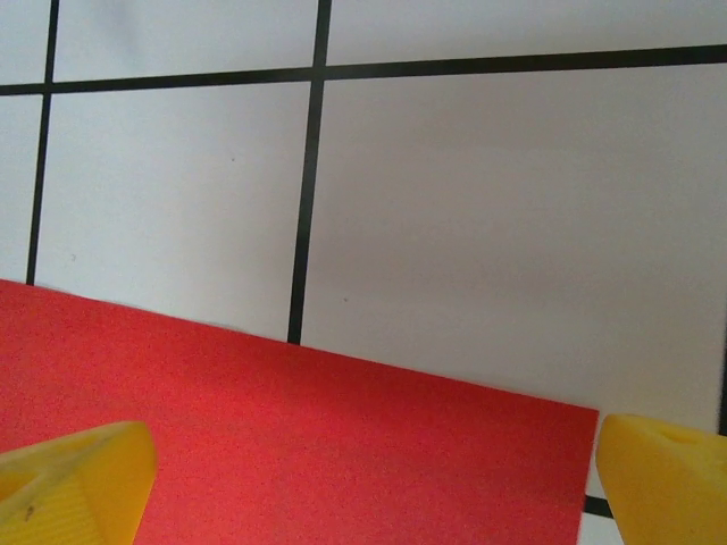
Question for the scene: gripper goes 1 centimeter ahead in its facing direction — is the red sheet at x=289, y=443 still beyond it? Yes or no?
yes
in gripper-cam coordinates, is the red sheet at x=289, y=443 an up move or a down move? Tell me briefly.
Down, toward the red sheet at x=289, y=443.
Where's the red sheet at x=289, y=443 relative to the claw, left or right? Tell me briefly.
Left, I think.
